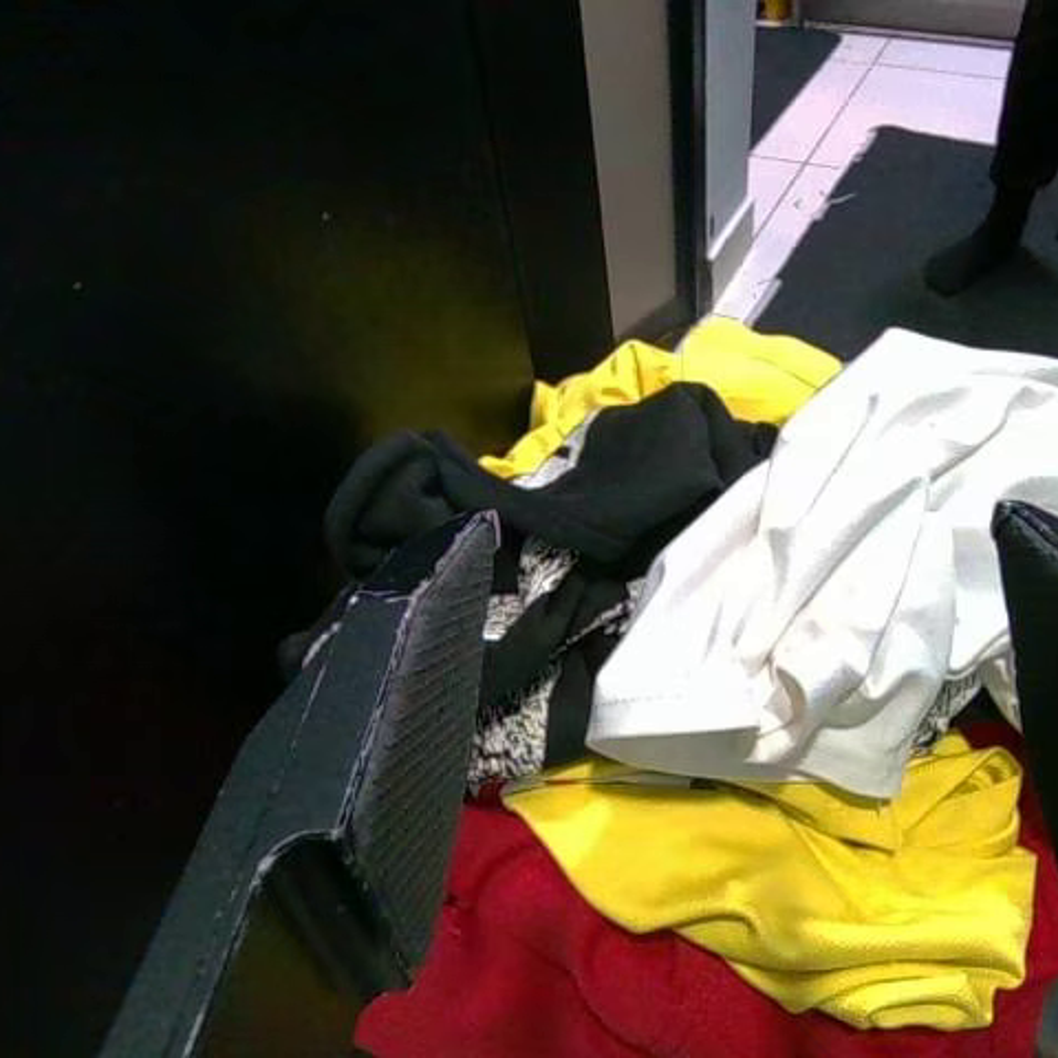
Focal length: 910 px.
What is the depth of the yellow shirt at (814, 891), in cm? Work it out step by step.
Physical span: about 14.7 cm
Endpoints: (595, 907), (1032, 876)
Span in the image = sqrt((1032 - 595)^2 + (907 - 876)^2) = 438 px
Distance = focal length * physical span / span in the image = 910 * 14.7 / 438 = 30.5 cm
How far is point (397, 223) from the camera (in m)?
0.345
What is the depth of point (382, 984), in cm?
7.8
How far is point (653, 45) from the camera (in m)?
1.057
